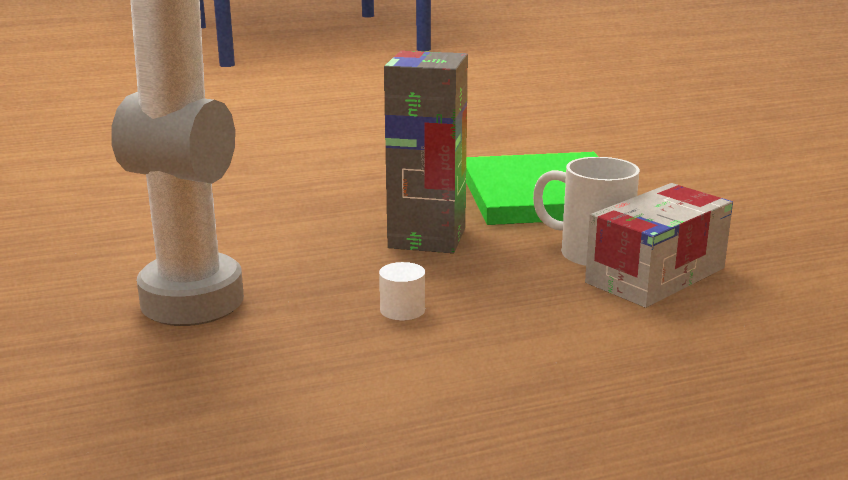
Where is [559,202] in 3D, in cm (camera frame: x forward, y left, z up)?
(106.5, -14.9, 4.1)

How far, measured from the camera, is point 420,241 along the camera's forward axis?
994mm

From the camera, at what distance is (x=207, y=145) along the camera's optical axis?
807mm

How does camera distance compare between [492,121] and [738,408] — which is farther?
[492,121]

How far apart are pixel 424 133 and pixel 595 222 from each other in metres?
0.188

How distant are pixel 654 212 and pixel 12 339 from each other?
58.2cm

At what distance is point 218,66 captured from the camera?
1.762 metres

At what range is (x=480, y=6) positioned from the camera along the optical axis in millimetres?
2328

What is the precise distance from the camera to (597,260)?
0.908m

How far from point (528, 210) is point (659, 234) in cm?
22.6

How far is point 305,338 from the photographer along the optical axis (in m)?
0.830

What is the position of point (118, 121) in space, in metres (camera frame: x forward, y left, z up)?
(0.806, 0.254, 0.098)

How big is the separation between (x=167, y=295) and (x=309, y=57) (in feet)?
3.495

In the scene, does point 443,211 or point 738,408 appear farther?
point 443,211

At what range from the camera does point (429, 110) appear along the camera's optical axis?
93.8 cm

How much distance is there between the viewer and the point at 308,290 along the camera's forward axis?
91.6cm

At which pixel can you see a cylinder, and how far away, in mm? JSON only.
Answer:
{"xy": [402, 291], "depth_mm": 849}

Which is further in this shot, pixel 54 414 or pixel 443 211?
pixel 443 211
